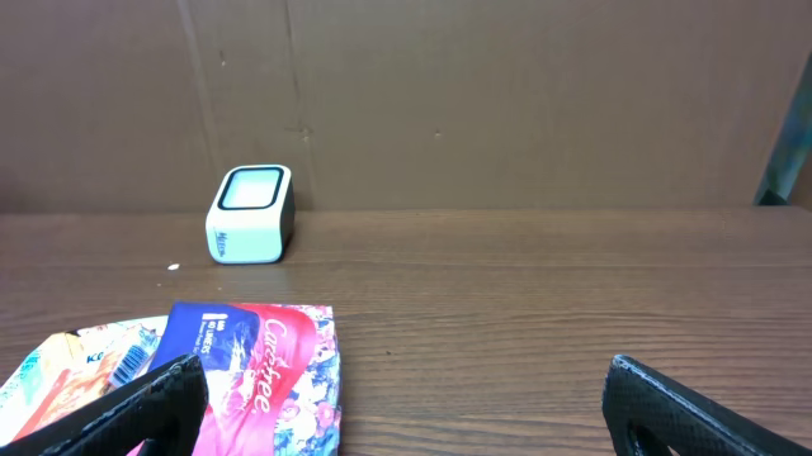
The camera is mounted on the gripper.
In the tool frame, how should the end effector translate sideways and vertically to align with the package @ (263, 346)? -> Left 3.7 inches / down 4.5 inches
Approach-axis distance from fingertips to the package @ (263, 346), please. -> 5.6 inches
